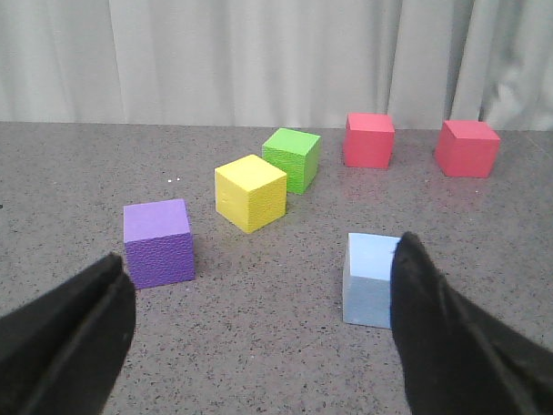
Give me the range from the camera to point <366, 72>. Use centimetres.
71.9

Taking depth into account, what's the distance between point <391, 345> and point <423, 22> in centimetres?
49.1

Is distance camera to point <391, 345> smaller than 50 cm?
Yes.

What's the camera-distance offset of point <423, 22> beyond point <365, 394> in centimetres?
30.4

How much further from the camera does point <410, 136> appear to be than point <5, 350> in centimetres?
68.4

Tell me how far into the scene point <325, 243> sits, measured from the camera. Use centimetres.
50.9

